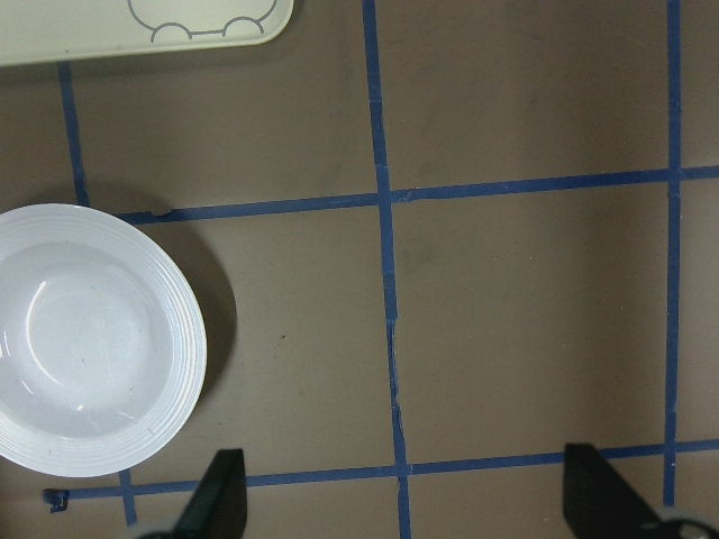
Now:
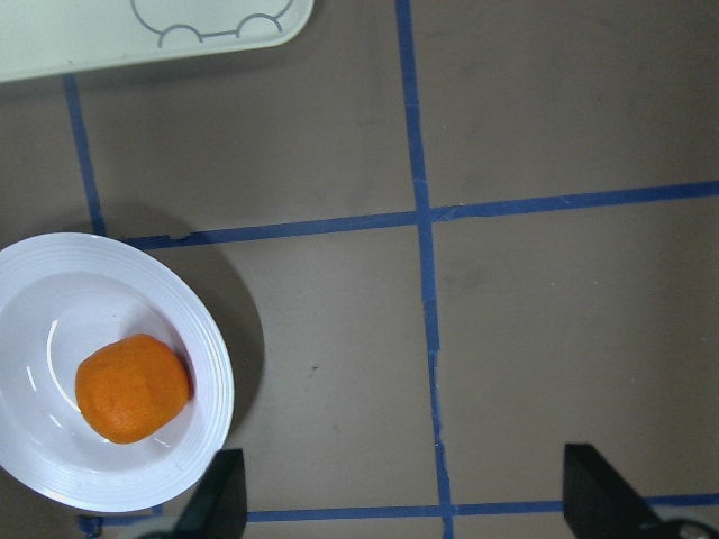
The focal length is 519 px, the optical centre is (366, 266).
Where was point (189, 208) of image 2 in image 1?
[171, 186]
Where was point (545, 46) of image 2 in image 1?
[487, 55]
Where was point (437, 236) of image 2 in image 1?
[396, 215]
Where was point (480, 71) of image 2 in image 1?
[433, 74]
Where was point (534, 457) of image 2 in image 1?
[480, 418]
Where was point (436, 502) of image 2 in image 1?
[392, 462]
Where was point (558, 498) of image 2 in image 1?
[502, 456]
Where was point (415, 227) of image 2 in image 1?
[376, 207]
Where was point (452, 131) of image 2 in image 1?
[409, 124]
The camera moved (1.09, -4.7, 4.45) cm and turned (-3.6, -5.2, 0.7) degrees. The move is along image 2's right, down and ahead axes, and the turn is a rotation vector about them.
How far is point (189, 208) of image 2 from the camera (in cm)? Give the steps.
In image 1: (171, 186)
Lens distortion: small
Without the rotation = (171, 186) rotated by (3.6, 5.2, -0.7) degrees = (220, 157)
Shift in y = 157 - 208 = -51 px
Pixels from centre = 157 - 266 = -109 px
Depth = (focal length * move down - pixels from centre * move ahead) / shift = (519 * (-4.7) - (-109) * 4.45) / (-51) = (-2439.3 - (-485.05)) / (-51) = -1954.25 / (-51) = 38.3 cm
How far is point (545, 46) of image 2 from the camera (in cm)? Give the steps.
In image 1: (487, 55)
Lens distortion: small
Without the rotation = (487, 55) rotated by (3.6, 5.2, -0.7) degrees = (539, 8)
Shift in y = 8 - 46 = -38 px
Pixels from centre = 8 - 266 = -258 px
Depth = (focal length * move down - pixels from centre * move ahead) / shift = (519 * (-4.7) - (-258) * 4.45) / (-38) = (-2439.3 - (-1148.1)) / (-38) = -1291.2 / (-38) = 34.0 cm
